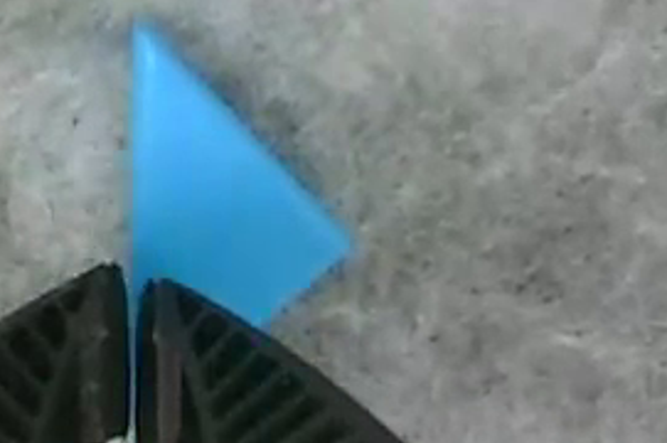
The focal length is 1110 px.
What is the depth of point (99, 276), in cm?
12.2
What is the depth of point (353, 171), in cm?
12.9
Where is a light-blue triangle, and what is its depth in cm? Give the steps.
Pixel: (227, 227)
Endpoints: (132, 243), (250, 131)
Apparent size = √((250 - 132)² + (243 - 131)²) = 163 px
True size ≈ 1.8 cm
Distance from the camera = focal length × true size / apparent size = 1110 × 1.8 / 163 = 12.3 cm
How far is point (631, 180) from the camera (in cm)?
13.3
